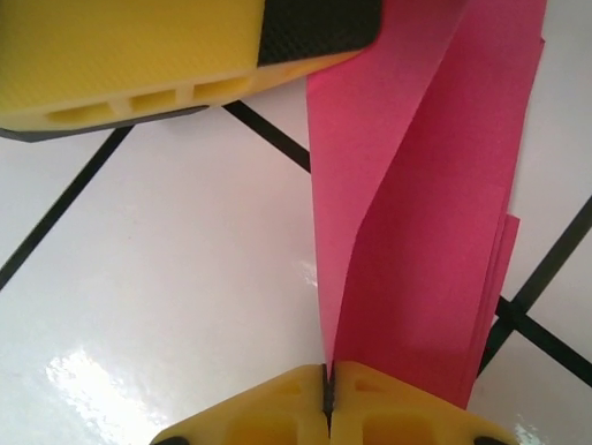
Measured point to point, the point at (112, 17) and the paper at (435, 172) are 7 centimeters apart.
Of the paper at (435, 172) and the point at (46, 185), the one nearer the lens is the paper at (435, 172).
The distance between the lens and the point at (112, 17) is 7 centimeters.
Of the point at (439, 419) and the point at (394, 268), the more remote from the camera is the point at (394, 268).
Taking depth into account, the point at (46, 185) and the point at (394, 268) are 9 centimeters apart.
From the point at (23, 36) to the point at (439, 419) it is 8 centimeters.
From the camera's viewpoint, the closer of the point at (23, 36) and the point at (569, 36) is the point at (23, 36).
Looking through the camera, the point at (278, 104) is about 11 centimeters away.
